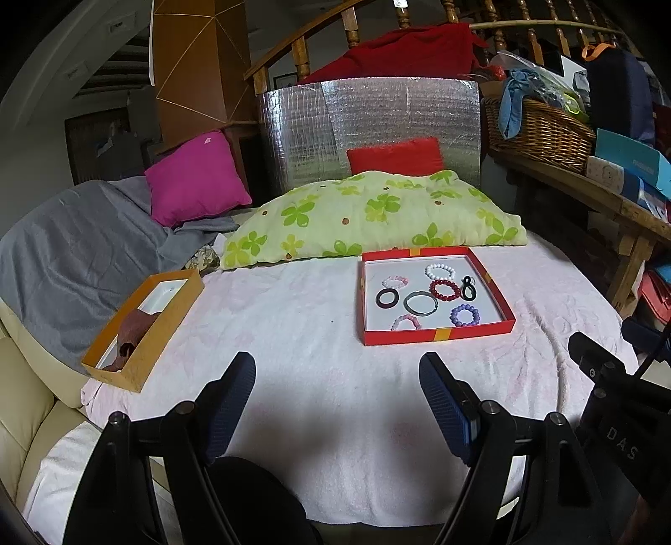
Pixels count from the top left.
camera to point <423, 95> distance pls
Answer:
83.7 cm
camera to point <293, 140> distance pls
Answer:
105.0 cm
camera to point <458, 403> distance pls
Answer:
7.8 cm
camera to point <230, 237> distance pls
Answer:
72.8 cm
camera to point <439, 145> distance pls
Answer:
96.8 cm
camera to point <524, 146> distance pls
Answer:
59.3 cm
